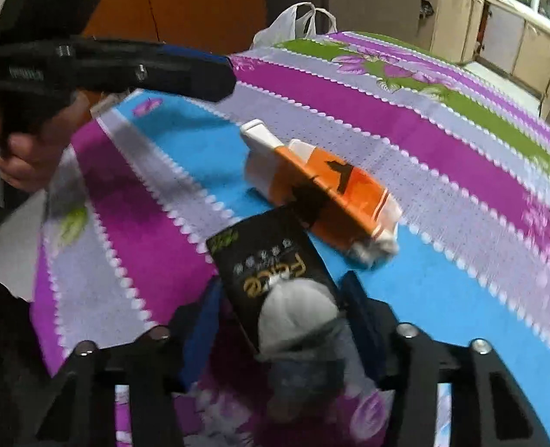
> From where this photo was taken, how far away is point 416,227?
13.5 cm.
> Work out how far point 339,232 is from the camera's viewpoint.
12.3 cm.
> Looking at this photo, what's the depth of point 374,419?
8.3 cm.
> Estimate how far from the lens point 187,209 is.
15.7 cm.
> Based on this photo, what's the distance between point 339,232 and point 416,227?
5.1 cm.
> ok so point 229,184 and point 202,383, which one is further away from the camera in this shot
Point 229,184.
